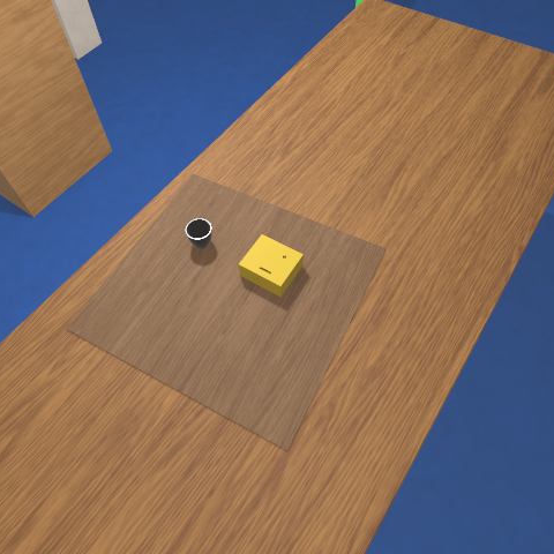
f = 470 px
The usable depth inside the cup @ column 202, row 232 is 3.8 centimeters.
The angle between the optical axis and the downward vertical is 32°.
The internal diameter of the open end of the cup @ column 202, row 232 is 4.2 centimeters.
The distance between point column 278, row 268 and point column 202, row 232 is 16.9 centimeters.
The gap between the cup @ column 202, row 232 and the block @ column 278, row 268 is 7.5 centimeters.
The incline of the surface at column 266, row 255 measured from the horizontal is 0°.
